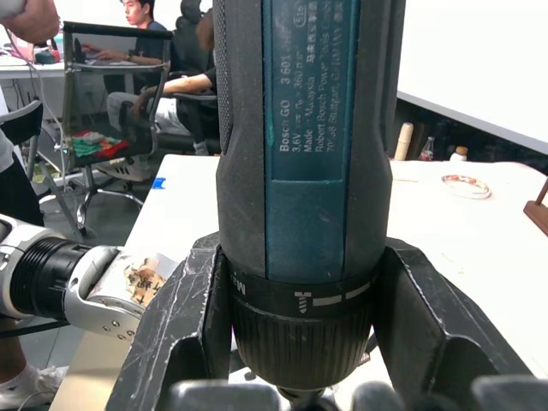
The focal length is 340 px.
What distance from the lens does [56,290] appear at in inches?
8.20

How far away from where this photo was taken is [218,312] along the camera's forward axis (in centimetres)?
6.6

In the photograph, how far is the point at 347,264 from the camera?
0.07 meters

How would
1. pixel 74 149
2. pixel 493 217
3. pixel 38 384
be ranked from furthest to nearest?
pixel 74 149 → pixel 38 384 → pixel 493 217

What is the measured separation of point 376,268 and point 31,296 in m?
0.23

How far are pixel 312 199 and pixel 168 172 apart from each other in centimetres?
56.5

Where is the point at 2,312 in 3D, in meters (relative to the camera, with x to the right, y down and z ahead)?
(-0.182, 0.072, 0.221)

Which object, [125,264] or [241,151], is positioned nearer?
[241,151]

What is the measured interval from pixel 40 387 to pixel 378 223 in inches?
45.64

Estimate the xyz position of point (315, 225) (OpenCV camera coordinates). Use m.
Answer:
(0.007, 0.004, 0.063)

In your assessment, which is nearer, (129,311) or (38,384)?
(129,311)

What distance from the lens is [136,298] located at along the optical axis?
0.662ft

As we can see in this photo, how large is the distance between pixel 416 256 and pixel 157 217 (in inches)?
16.88

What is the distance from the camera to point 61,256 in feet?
0.72

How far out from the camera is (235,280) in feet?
0.24

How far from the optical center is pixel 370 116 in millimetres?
61

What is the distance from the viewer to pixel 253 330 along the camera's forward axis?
0.251 ft

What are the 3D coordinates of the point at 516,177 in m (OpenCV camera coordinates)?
(0.522, -0.055, 0.722)

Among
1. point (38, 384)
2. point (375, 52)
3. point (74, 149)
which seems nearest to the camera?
point (375, 52)

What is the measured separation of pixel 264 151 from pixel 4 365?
110.2 cm

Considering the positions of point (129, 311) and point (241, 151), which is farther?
point (129, 311)

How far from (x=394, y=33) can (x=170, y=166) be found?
59.4 cm

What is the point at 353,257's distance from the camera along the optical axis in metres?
0.07
